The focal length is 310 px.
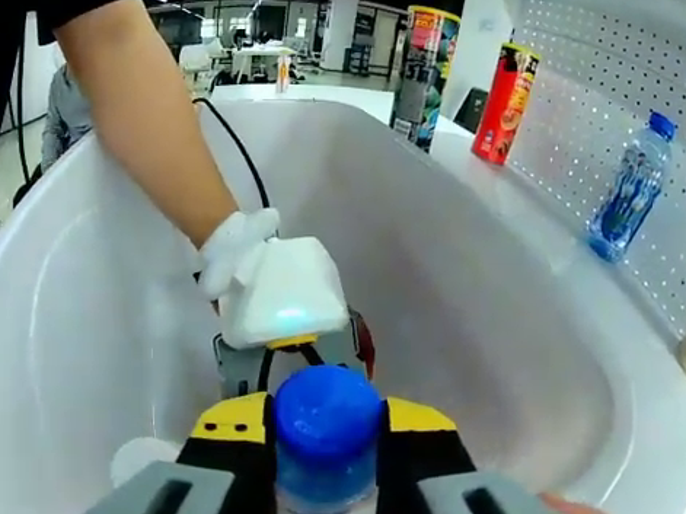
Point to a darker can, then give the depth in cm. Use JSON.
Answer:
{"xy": [424, 72], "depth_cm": 32.4}

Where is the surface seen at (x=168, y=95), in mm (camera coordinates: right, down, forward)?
(-138, -129, 191)

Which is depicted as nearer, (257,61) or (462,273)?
(462,273)

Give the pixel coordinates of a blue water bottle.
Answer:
(625,198)

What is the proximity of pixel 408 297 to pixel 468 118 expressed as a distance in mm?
2845

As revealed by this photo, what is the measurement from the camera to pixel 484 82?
2.47 meters

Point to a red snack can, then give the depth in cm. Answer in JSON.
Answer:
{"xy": [507, 104], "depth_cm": 39.6}

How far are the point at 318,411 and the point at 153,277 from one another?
36.1cm

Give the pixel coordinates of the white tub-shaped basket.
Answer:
[41,337]

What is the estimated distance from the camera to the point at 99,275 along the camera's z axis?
0.22 m

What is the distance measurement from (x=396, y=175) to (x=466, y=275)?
0.11m

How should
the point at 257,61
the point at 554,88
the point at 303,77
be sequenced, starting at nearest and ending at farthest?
the point at 554,88 < the point at 257,61 < the point at 303,77

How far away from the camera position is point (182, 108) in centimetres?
20.1

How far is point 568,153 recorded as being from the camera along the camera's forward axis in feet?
1.31

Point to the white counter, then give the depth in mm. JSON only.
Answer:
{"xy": [536, 213], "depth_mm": 348}

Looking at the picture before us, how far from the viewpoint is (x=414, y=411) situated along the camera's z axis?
95 mm

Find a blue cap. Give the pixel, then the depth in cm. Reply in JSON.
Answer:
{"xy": [325, 427], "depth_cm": 9.0}

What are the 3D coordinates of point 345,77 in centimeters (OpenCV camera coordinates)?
(9.1, -373.1, 562.9)

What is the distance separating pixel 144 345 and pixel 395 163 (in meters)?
0.34

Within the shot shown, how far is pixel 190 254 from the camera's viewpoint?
15.02 inches

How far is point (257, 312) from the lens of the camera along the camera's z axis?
0.14 meters

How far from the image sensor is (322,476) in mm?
89
